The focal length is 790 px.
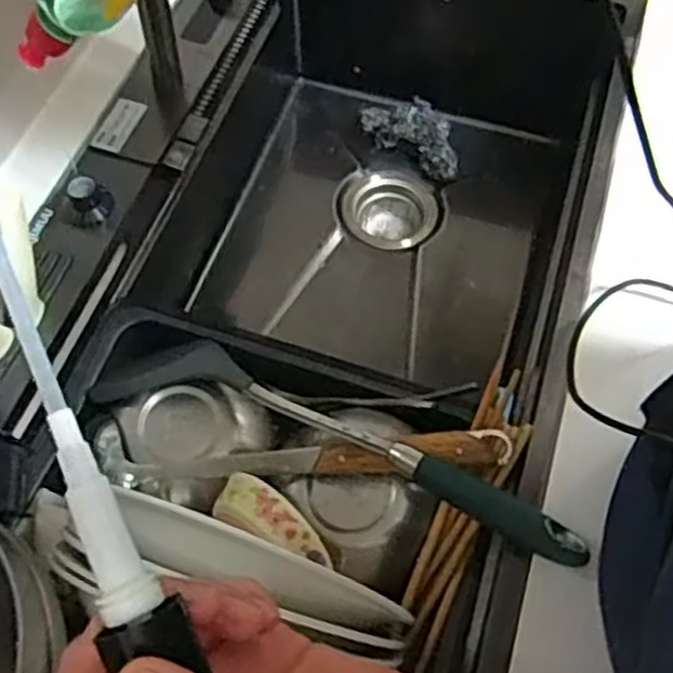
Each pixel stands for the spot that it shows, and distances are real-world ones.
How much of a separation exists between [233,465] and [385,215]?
45.4 cm

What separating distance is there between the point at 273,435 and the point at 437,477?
6.65 inches

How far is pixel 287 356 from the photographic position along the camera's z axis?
651mm

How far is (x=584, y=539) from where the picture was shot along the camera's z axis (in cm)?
51.5

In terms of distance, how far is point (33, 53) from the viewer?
19.64 inches

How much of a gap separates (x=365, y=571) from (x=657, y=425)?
23.9 cm

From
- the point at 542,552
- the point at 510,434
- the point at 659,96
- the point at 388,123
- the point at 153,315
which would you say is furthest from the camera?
the point at 388,123

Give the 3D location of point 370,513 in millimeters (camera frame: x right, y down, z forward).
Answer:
(24, 128, 580)

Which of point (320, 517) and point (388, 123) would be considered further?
point (388, 123)

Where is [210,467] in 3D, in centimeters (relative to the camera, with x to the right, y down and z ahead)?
(-9.6, 10.0, 60.2)

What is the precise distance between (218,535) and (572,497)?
245mm

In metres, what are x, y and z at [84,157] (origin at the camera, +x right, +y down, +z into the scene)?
(-0.222, -0.158, 0.682)

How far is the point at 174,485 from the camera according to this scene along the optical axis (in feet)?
1.981

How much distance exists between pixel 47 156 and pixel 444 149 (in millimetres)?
443

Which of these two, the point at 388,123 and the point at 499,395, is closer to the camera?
the point at 499,395

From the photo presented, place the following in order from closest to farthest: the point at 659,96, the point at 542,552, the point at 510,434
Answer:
the point at 542,552 → the point at 510,434 → the point at 659,96

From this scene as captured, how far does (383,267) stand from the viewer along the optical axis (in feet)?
2.893

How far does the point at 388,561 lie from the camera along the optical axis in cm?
59.0

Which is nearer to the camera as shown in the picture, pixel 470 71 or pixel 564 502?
pixel 564 502

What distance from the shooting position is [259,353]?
25.71 inches

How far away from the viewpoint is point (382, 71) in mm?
953

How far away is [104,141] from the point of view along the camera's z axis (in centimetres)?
68.8

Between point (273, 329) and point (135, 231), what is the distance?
0.675 feet
